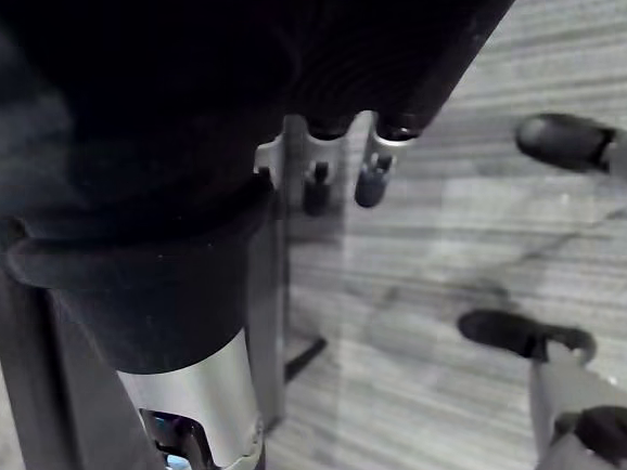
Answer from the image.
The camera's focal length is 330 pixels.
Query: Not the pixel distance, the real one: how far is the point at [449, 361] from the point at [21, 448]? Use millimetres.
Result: Approx. 617 mm
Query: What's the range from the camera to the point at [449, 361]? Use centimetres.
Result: Approx. 61.1 cm
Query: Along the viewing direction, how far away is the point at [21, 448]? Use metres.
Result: Approx. 0.245 m
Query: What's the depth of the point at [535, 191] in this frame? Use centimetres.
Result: Approx. 51.3 cm
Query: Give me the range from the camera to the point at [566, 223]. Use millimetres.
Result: Approx. 502 mm
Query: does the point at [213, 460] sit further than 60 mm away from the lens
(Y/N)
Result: Y
